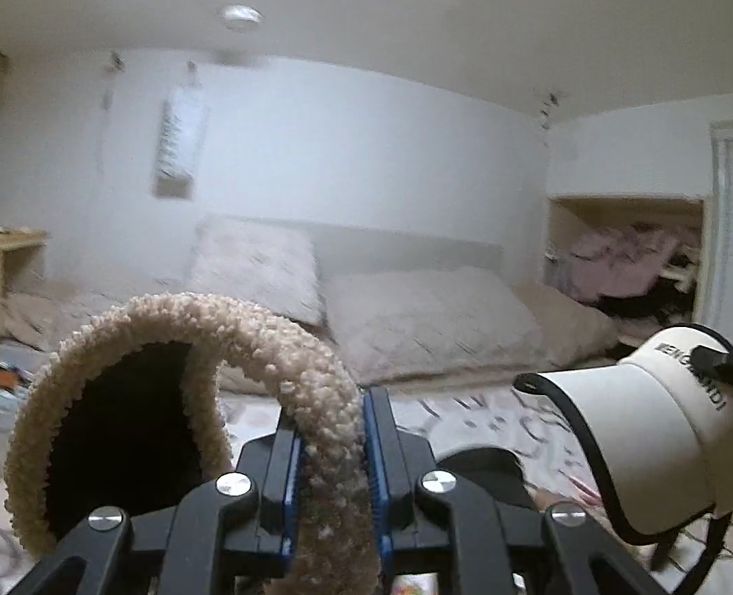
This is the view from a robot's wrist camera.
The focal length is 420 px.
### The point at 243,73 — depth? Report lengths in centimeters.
About 123.7 centimeters

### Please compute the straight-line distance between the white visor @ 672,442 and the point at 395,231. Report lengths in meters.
About 1.380 meters

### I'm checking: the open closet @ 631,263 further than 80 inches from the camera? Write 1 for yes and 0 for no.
0

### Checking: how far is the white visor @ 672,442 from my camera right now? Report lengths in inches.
About 7.4 inches

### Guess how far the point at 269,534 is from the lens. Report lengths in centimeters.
About 7.2 centimeters

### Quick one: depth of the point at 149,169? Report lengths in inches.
About 47.2 inches

